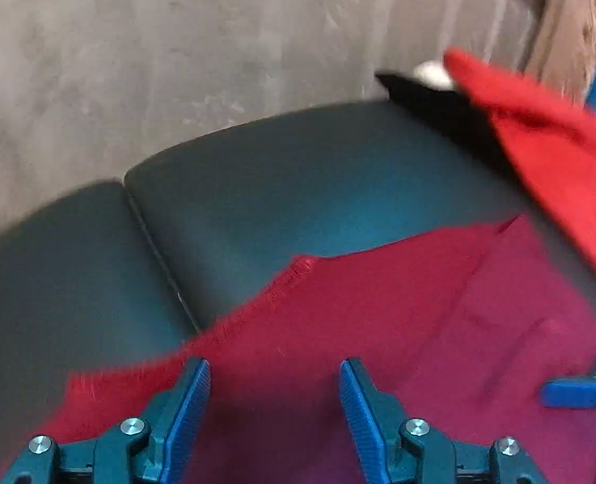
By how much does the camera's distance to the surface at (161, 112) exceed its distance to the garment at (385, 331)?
~19.1 centimeters
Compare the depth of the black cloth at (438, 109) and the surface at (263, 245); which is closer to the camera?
the surface at (263, 245)
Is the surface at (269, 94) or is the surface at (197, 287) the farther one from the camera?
the surface at (269, 94)
